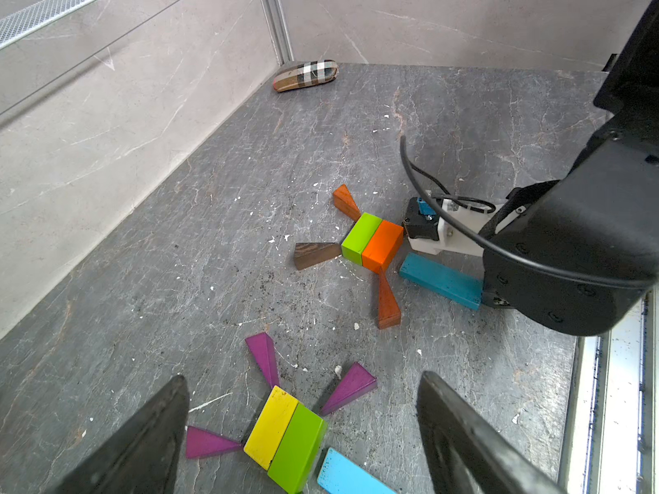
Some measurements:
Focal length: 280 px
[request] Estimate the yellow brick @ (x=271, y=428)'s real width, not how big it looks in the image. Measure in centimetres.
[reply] 2.9 cm
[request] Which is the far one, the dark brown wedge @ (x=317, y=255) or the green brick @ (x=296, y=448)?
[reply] the dark brown wedge
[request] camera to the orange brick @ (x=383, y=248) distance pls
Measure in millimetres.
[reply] 347 mm
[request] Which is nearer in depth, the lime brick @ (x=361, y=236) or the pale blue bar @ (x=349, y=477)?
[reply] the pale blue bar
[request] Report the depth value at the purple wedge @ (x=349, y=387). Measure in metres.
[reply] 0.270 m
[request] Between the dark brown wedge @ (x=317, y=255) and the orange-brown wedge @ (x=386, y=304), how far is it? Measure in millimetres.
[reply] 112 mm
